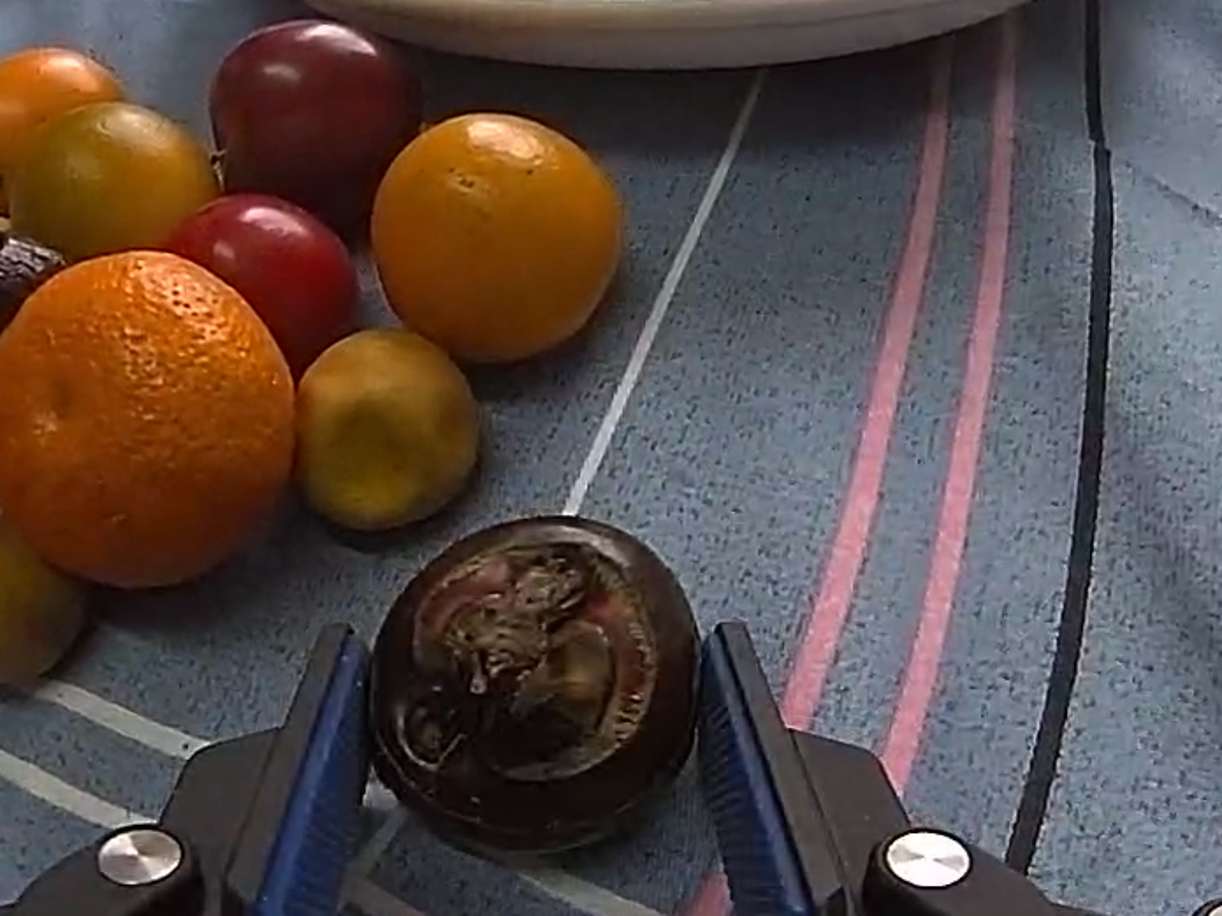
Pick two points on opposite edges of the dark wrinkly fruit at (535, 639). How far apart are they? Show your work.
True size ≈ 3.9 cm
Opposite edges: (535, 517), (535, 860)
Size in pixels = 860 - 517 = 343 px
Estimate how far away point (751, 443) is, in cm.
15.6
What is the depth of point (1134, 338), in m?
0.156
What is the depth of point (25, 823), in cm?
12.7
